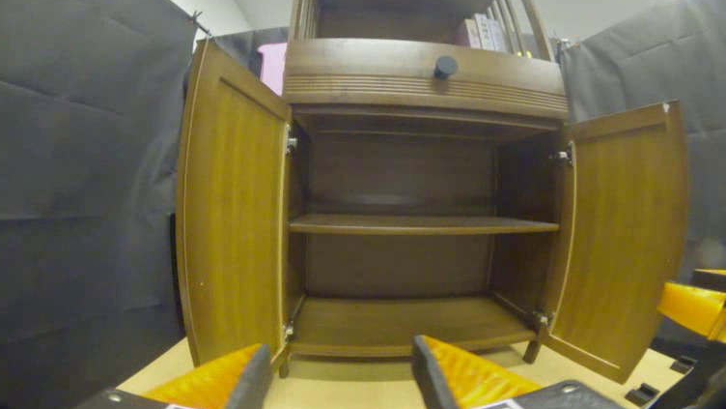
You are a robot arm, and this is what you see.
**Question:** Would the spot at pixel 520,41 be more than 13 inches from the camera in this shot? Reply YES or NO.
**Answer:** YES

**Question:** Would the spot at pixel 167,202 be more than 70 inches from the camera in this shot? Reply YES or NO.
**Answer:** NO

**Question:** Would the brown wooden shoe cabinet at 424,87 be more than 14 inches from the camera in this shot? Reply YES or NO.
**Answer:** YES

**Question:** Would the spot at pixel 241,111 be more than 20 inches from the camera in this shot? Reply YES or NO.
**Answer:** NO

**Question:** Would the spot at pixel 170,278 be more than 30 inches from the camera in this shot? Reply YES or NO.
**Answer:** YES

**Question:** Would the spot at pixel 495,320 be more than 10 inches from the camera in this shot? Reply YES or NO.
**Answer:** YES

